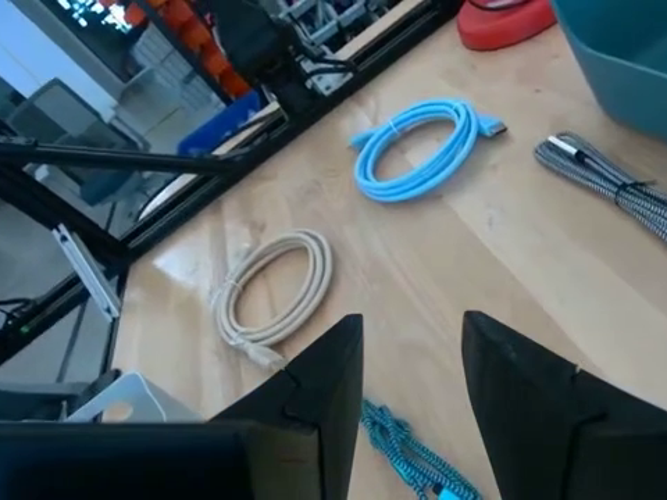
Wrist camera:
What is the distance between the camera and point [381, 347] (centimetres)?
Approximately 33.0 cm.
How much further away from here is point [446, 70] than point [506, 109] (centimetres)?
Around 10.8 cm deeper.
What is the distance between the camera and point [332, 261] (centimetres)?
Somewhere near 41.4 cm.
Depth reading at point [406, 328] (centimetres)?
I'd estimate 32.7 cm.
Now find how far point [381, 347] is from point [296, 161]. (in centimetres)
They're about 34.2 cm apart.
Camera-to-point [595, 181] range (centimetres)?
It's about 29.7 cm away.
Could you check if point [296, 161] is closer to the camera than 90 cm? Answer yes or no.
yes
